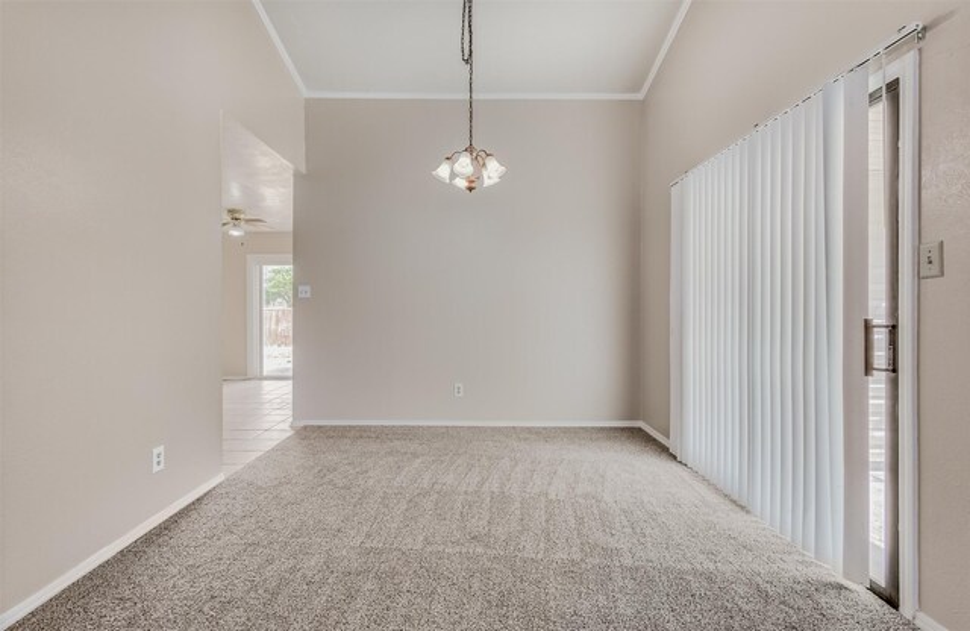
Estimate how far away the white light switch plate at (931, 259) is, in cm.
154.5
